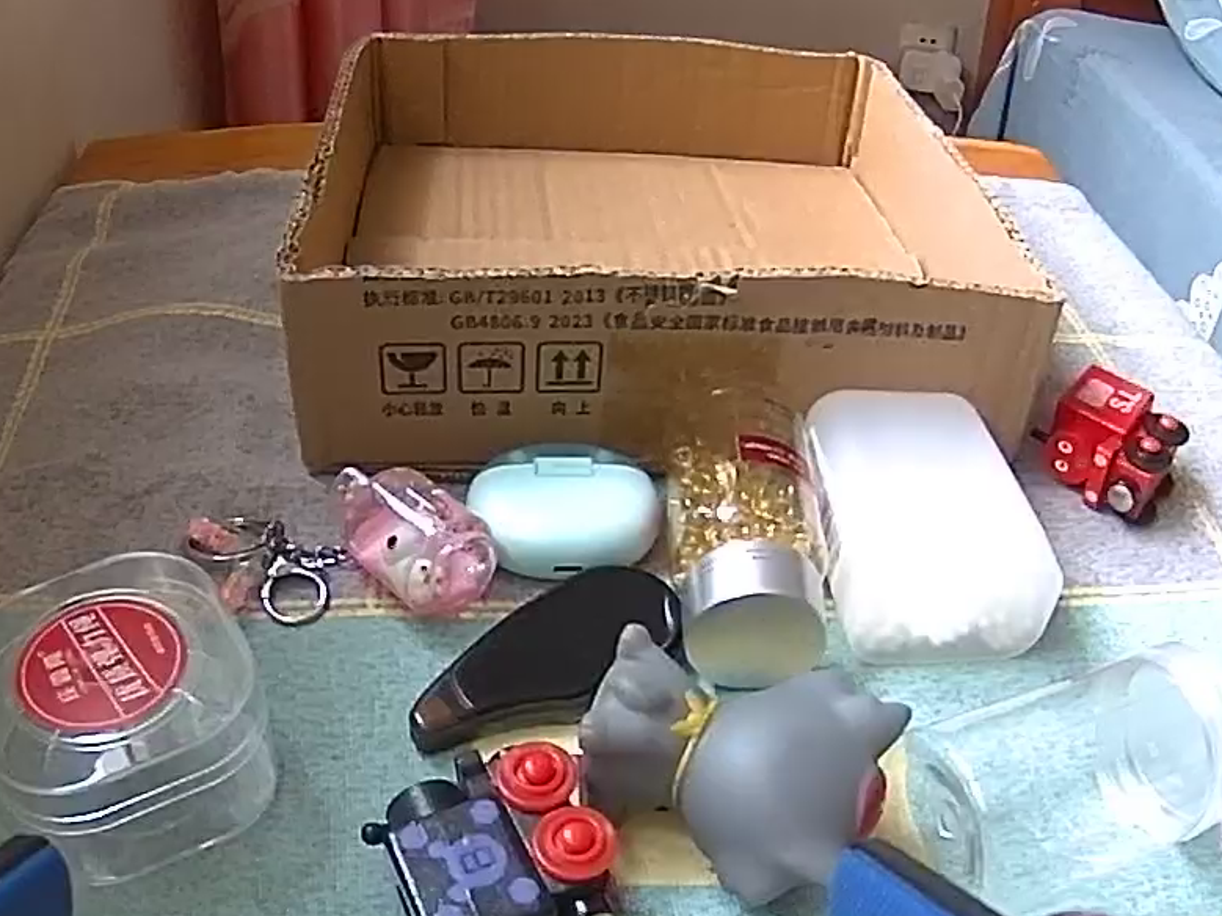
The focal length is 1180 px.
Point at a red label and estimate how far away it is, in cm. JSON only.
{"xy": [104, 661], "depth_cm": 28.1}
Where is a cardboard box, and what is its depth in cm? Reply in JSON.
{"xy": [540, 237], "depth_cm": 47.8}
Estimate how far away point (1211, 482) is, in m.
0.386
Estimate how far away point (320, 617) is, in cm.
34.8
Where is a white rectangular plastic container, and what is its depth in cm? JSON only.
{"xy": [940, 562], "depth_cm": 30.5}
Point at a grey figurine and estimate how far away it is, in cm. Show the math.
Position in the image: (766, 775)
Opposite edges: (597, 695), (863, 821)
Span in the image = √((863 - 597)² + (821 - 695)²) = 294 px
Actual span ≈ 6.9 cm
Depth = focal length × actual span / span in the image = 1180 × 6.9 / 294 = 27.7 cm
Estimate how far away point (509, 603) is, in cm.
34.9
